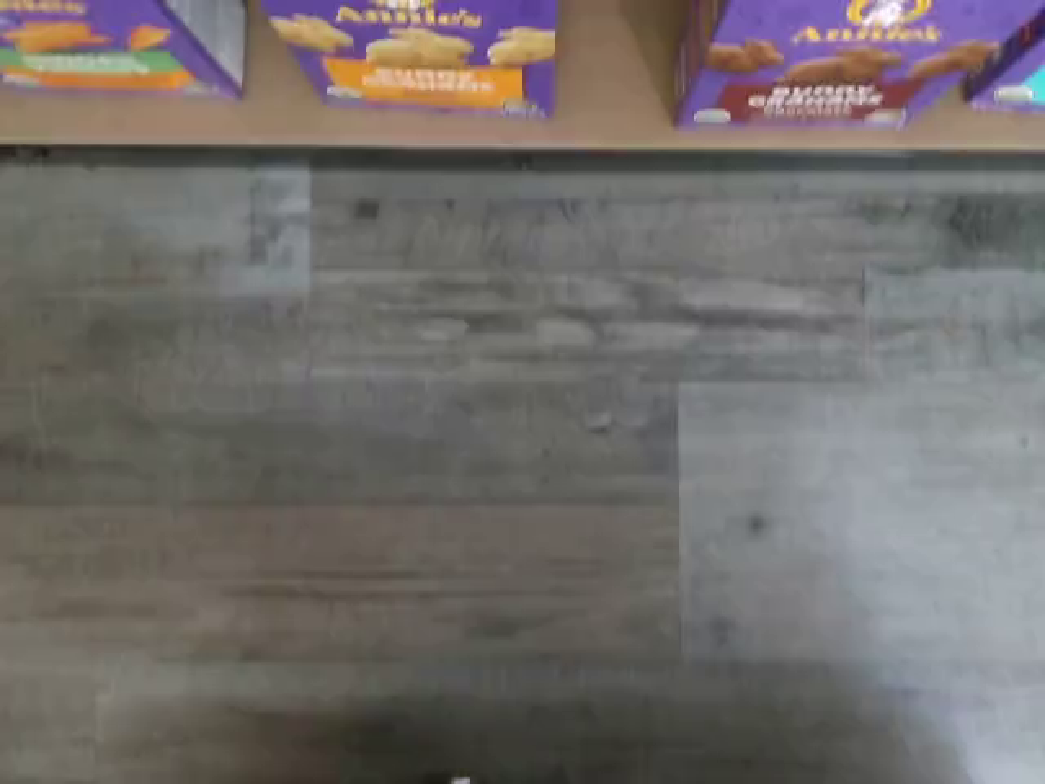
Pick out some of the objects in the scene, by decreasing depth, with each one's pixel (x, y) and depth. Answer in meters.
1. purple cracker box: [162, 46]; 0.508 m
2. purple cracker box: [485, 56]; 0.495 m
3. purple cracker box: [864, 62]; 0.484 m

